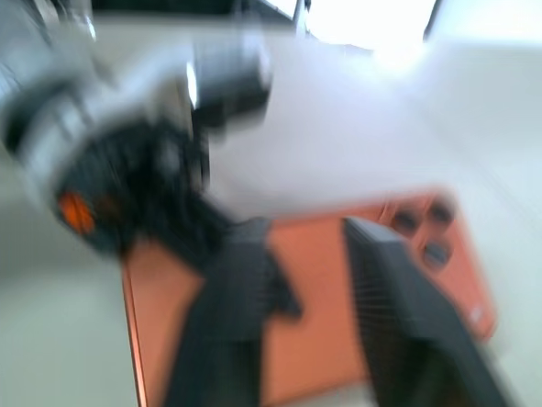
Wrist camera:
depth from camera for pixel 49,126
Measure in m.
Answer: 0.147
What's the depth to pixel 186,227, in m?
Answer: 0.166
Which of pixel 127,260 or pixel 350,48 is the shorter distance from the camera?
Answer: pixel 127,260
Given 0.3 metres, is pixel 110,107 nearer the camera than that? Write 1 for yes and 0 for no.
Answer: 1
